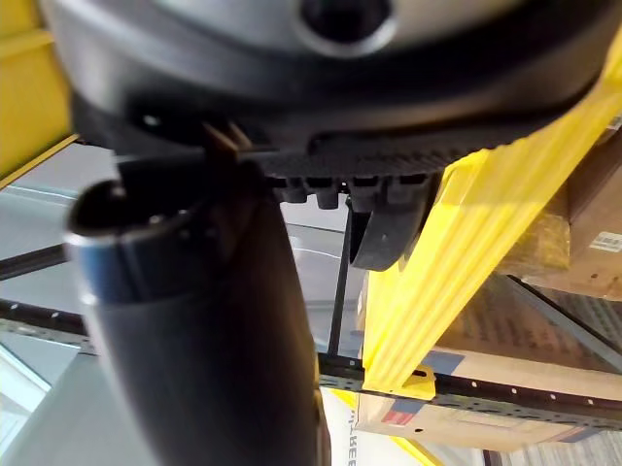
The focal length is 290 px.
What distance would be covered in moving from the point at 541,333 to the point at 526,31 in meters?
0.688

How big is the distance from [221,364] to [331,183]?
65mm

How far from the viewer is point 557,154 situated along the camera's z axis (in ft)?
0.365

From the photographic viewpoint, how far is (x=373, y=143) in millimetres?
62

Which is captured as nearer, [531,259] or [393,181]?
[393,181]

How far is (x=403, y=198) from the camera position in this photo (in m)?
0.130

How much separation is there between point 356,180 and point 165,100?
0.061 m

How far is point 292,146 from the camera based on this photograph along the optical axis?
6.3 cm

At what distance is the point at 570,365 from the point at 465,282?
0.538 m

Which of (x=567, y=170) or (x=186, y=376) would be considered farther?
(x=567, y=170)

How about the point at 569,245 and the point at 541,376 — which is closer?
the point at 569,245

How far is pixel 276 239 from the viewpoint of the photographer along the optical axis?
0.230 ft

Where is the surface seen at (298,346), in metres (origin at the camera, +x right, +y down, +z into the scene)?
(-0.005, 0.027, 0.074)

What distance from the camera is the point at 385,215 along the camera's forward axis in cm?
15.1

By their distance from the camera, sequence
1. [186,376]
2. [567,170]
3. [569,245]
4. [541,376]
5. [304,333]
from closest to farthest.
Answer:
[186,376]
[304,333]
[567,170]
[569,245]
[541,376]

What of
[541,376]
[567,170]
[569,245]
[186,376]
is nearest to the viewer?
[186,376]

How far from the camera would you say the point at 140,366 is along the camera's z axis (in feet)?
0.177

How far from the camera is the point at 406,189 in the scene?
0.380ft

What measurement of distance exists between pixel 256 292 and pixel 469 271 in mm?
145

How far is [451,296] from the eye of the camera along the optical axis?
0.186m

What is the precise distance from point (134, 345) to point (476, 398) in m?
0.457

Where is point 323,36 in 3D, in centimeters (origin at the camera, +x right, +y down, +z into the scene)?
(0.1, -3.2, 4.6)

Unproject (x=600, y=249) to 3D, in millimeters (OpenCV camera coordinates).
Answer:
(354, 13, 369)
